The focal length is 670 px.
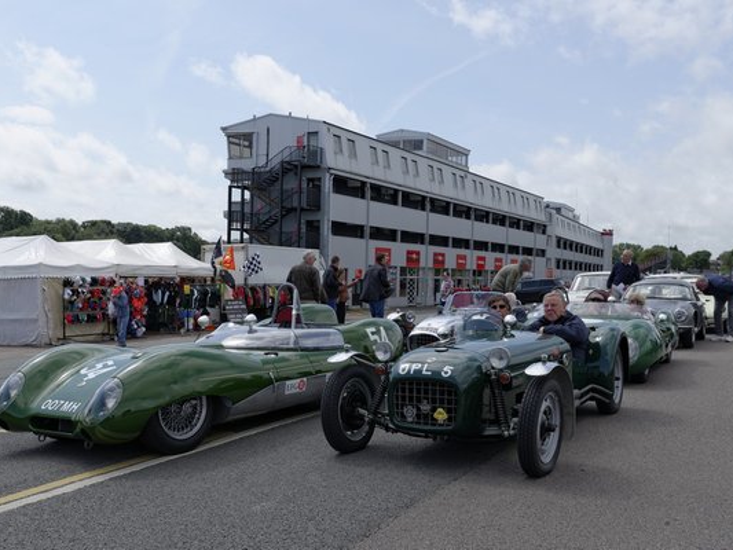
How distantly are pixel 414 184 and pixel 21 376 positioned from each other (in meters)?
42.0

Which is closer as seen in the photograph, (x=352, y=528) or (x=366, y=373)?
(x=352, y=528)

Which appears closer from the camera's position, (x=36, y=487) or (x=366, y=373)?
(x=36, y=487)

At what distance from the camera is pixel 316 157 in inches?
1499

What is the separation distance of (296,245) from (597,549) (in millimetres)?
35235

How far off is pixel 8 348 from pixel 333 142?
25817mm

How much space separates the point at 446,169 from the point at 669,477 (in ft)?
157

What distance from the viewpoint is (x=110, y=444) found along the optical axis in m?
5.58

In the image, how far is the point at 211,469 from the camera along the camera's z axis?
5.01 meters

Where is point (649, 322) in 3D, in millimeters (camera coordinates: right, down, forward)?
(4172, 698, 9897)

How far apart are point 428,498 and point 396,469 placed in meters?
0.70

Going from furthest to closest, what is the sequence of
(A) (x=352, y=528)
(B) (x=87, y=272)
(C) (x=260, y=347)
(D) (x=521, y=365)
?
(B) (x=87, y=272)
(C) (x=260, y=347)
(D) (x=521, y=365)
(A) (x=352, y=528)

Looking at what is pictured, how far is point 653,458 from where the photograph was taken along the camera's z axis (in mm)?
5368

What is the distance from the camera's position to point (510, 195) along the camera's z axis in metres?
64.0

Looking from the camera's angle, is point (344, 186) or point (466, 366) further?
point (344, 186)

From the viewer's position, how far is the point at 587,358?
6.94 meters

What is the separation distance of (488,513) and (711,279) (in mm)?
12503

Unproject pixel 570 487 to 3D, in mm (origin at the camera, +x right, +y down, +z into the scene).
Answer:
(1397, 1458, 4609)

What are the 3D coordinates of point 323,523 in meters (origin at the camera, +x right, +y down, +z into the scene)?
(-0.25, 1.44, 3.88)

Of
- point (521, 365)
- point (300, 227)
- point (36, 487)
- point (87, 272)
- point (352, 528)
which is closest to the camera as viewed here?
point (352, 528)

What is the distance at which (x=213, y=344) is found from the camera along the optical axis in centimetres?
713

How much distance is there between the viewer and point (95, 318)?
57.7 ft

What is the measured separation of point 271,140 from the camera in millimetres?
40220
